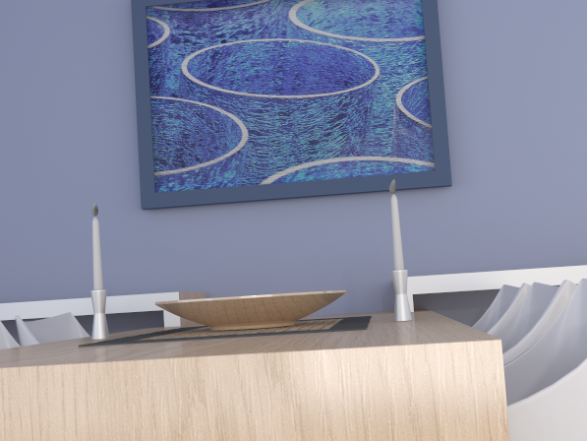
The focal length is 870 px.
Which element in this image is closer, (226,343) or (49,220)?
(226,343)

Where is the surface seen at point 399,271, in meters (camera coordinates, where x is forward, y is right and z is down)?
(2.11, 0.26, 0.12)

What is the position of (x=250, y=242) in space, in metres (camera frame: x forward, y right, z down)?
(3.56, -0.18, 0.09)

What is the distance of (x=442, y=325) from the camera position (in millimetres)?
1712

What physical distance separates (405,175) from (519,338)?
125cm

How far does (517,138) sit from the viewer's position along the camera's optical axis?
3.48 m

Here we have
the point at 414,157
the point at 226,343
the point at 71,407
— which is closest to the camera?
the point at 71,407

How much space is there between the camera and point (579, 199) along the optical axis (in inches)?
135

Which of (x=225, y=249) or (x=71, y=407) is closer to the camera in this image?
(x=71, y=407)

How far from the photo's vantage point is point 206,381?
118 cm

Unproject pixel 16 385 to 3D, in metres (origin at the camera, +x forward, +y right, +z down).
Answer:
(1.21, -0.39, 0.23)

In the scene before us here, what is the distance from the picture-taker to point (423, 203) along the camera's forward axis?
3498mm

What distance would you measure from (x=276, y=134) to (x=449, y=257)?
33.4 inches

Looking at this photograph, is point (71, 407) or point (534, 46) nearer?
point (71, 407)

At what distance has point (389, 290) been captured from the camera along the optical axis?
11.4ft

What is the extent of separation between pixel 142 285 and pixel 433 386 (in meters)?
2.58

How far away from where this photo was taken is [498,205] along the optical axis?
3.47m

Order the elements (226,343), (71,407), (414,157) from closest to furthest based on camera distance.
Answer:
(71,407) → (226,343) → (414,157)

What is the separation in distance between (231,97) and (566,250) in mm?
1464

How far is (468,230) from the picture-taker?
3.47 m

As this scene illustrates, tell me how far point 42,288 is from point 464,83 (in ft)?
6.34

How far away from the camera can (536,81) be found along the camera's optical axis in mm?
3490

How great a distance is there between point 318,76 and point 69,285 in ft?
4.41
